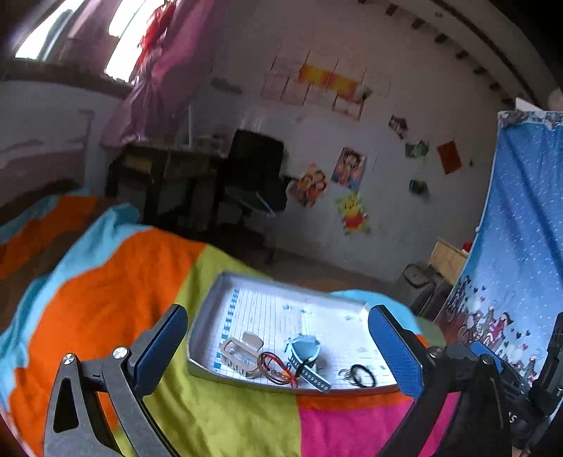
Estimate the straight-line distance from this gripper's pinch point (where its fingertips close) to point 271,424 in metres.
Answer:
0.200

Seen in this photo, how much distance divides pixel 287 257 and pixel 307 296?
161.0 centimetres

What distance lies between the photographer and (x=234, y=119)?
5.827ft

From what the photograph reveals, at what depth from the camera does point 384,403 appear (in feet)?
0.839

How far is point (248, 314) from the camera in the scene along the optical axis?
1.266 feet

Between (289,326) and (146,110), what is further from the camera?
(146,110)

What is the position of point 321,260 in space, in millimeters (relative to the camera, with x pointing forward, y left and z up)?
(2176, -442, -154)

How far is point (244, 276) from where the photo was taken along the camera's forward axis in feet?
1.518

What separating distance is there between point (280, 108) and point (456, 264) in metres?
1.926

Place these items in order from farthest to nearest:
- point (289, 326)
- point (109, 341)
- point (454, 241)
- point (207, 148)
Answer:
point (454, 241), point (207, 148), point (289, 326), point (109, 341)

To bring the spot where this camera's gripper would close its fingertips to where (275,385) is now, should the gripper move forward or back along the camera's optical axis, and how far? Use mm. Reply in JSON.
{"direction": "forward", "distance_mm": 99}

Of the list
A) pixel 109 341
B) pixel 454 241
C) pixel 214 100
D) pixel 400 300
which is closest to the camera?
pixel 109 341

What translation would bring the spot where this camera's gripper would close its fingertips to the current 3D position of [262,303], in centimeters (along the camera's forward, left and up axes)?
(30.1, 3.2, -8.4)

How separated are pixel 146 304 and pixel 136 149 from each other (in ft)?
2.754

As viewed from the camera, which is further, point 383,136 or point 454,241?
point 454,241

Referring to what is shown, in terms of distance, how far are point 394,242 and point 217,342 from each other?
221.5 centimetres

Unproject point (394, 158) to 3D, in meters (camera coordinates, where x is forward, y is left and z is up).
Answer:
(1.792, -1.150, 0.853)

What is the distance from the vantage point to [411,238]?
2.035 metres

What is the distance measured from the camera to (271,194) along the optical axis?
152.8 centimetres

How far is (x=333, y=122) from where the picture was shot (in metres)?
1.741

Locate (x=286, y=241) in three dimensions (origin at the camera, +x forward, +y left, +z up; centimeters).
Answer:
(214.6, -8.2, 3.8)

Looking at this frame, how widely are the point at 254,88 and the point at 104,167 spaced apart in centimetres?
155.5

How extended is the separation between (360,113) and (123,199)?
2.048 metres

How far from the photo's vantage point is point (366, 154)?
5.946 feet

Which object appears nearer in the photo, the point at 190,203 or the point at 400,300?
the point at 400,300

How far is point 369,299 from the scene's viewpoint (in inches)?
22.40

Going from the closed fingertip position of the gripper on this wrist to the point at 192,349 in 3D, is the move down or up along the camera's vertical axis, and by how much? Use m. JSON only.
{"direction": "down", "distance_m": 0.109}
